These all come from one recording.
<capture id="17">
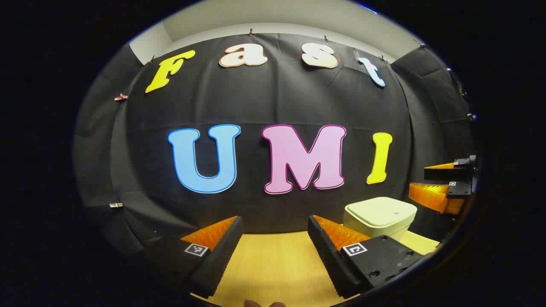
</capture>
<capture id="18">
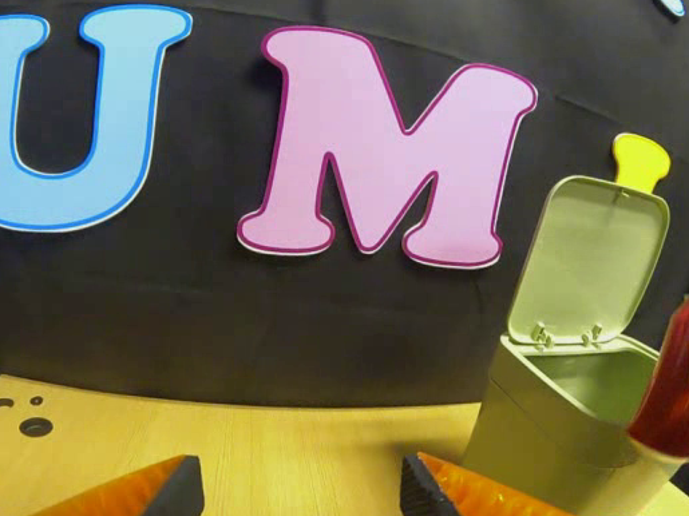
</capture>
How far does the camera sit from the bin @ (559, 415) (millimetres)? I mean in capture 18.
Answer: 288 mm.
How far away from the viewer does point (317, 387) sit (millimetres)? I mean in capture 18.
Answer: 621 mm.
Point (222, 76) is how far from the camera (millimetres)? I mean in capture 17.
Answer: 404 mm.
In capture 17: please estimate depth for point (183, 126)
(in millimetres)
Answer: 402 mm.
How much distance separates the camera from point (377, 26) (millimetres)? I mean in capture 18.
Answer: 444 mm.
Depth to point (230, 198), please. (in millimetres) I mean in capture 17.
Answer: 432 mm.
